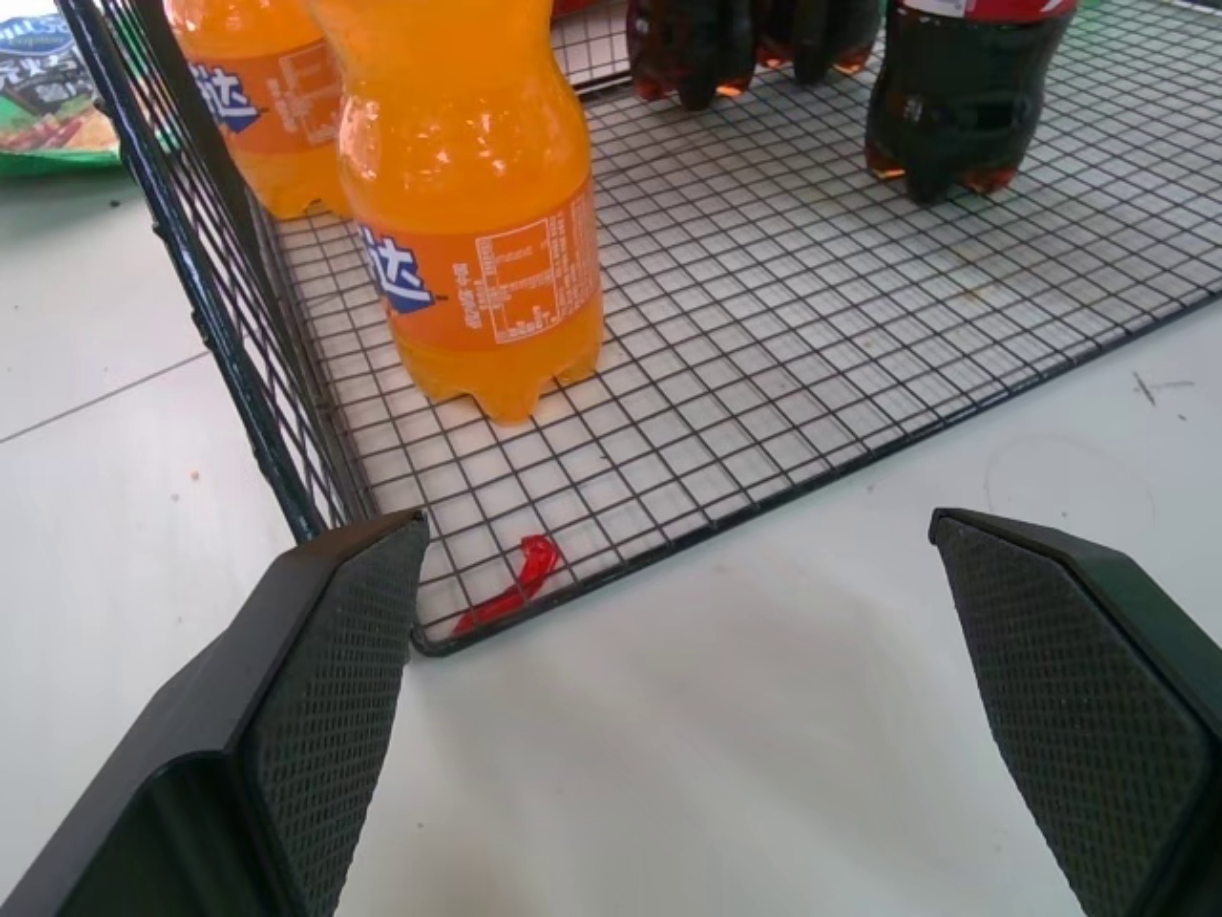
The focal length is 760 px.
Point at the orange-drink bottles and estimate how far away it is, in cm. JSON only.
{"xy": [472, 213], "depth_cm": 17.1}
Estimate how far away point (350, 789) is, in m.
0.076
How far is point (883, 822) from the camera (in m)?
0.142
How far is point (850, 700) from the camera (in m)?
0.159
